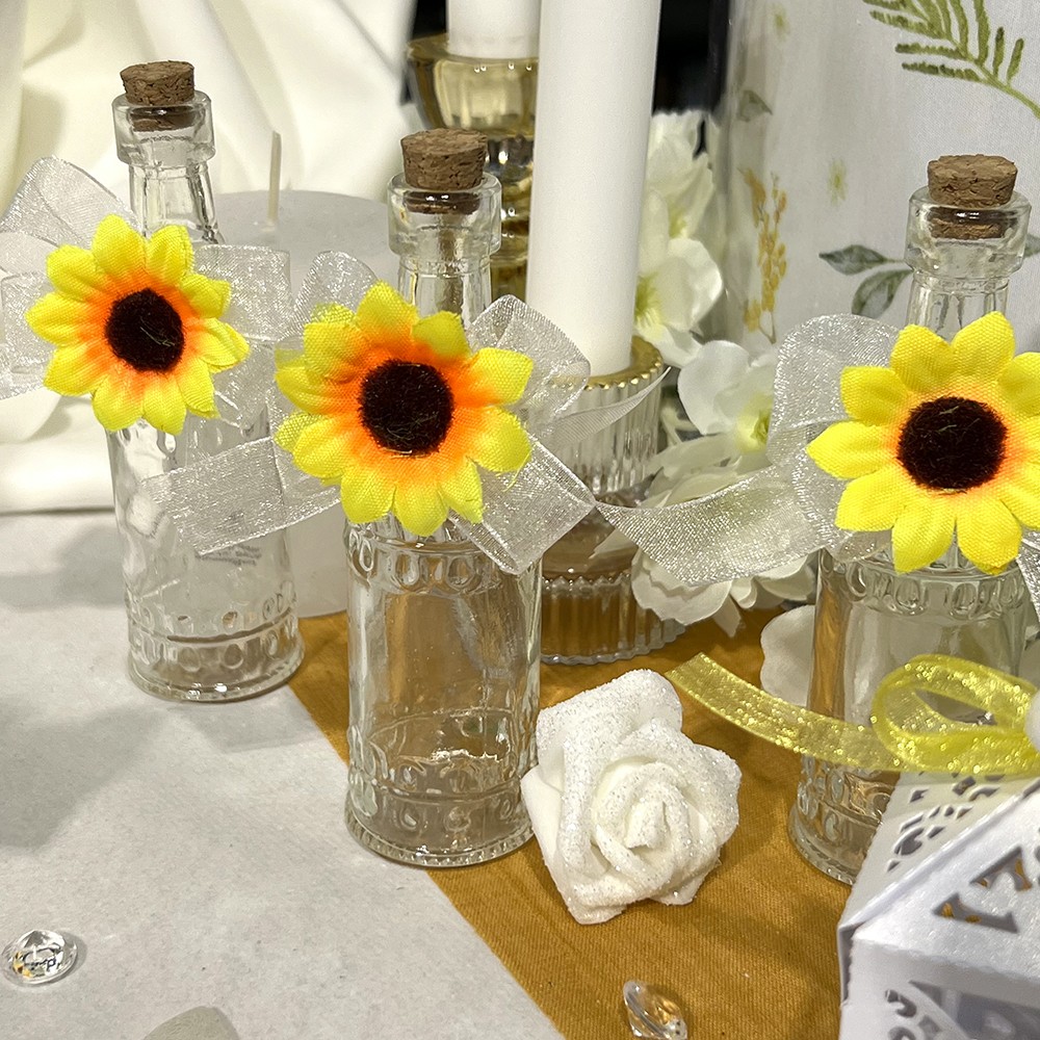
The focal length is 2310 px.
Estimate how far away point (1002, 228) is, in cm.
36.1
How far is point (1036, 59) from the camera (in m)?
0.391
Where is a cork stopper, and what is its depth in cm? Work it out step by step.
Pixel: (970, 195)
Opposite edges: (945, 237), (993, 155)
Size in the image = √((993 − 945)² + (237 − 155)²) = 95 px
Actual size ≈ 1.5 cm
Distance = focal length × actual size / size in the image = 2310 × 1.5 / 95 = 36.5 cm
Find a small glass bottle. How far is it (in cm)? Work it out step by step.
Pixel: (439, 614)
Opposite edges: (434, 130), (439, 863)
Size in the image = √((439 − 434)² + (863 − 130)²) = 733 px
Actual size ≈ 13.1 cm
Distance = focal length × actual size / size in the image = 2310 × 13.1 / 733 = 41.3 cm
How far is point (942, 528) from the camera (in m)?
0.357
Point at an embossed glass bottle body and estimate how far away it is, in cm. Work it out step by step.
Pixel: (926, 594)
Opposite edges: (842, 880), (983, 214)
Size in the image = √((983 − 842)² + (880 − 214)²) = 681 px
Actual size ≈ 11.6 cm
Distance = focal length × actual size / size in the image = 2310 × 11.6 / 681 = 39.3 cm
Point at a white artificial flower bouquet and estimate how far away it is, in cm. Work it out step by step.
Pixel: (705, 374)
Opposite edges: (672, 117), (730, 632)
Size in the image = √((730 − 672)² + (632 − 117)²) = 518 px
Actual size ≈ 10.6 cm
Distance = focal length × actual size / size in the image = 2310 × 10.6 / 518 = 47.3 cm
